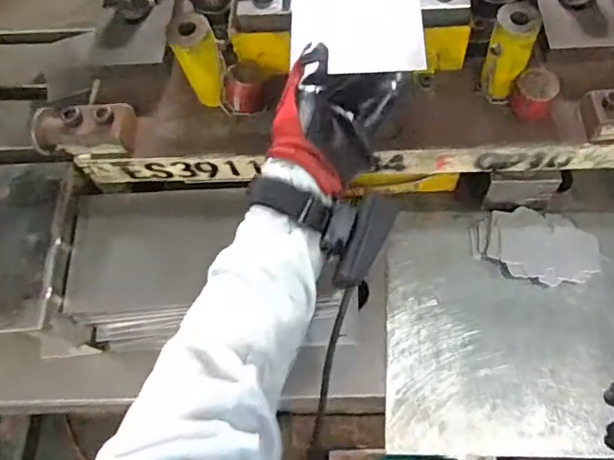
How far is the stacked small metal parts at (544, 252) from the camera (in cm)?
59.7
